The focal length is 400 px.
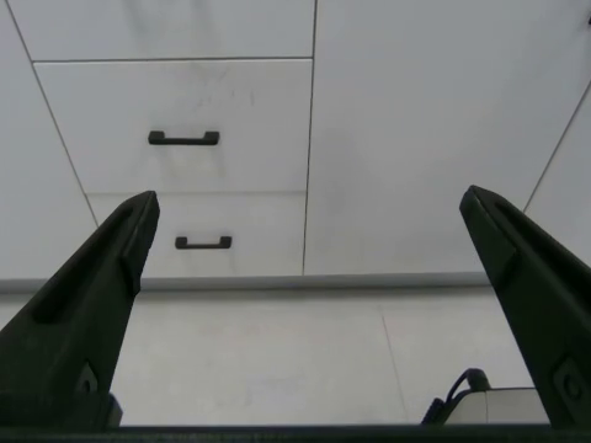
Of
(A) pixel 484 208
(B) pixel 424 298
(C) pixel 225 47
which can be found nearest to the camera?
(A) pixel 484 208

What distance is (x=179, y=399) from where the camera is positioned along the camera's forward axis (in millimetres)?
714

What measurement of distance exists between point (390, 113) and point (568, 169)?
1.078ft

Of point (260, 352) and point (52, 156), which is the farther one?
point (260, 352)

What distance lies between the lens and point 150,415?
690 millimetres

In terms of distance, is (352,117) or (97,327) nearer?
(97,327)

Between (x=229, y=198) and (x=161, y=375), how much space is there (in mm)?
363

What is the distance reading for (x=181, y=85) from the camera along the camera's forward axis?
54.8 centimetres

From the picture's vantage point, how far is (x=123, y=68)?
0.532 metres

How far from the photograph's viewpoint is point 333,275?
868 millimetres

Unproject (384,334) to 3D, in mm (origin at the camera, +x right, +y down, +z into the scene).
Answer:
(182, 231, 827)

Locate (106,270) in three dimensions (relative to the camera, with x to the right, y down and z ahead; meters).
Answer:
(-0.045, 0.012, 0.095)

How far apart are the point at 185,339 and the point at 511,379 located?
2.078 feet

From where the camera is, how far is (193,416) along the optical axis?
0.695 metres

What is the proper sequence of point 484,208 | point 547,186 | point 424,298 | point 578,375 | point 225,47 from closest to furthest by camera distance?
point 578,375 → point 484,208 → point 225,47 → point 547,186 → point 424,298

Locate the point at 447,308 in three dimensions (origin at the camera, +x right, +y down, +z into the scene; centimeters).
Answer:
(32.8, 18.9, 87.7)

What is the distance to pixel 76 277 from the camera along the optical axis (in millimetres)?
92

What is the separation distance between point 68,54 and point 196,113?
17.7 cm

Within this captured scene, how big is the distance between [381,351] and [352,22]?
1.944 ft

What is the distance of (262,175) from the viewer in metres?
0.646

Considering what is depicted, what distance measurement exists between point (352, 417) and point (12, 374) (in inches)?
28.76

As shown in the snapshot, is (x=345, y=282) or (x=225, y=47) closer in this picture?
(x=225, y=47)

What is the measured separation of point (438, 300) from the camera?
0.889m
